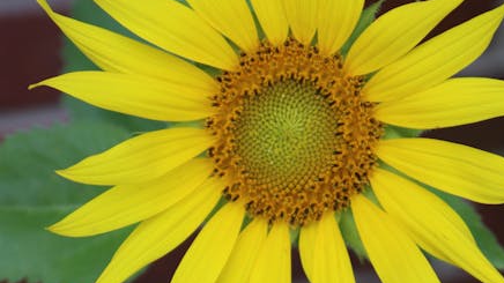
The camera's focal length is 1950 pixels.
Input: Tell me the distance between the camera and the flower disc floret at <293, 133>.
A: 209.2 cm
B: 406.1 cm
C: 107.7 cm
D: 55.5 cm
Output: D
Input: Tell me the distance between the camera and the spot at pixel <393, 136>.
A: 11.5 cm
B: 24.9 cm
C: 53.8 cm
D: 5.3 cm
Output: C
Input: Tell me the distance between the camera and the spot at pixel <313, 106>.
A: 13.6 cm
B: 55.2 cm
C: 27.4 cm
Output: B
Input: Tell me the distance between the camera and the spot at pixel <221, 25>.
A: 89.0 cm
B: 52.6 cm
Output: B
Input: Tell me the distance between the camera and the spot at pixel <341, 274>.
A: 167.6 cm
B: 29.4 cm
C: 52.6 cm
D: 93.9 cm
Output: C
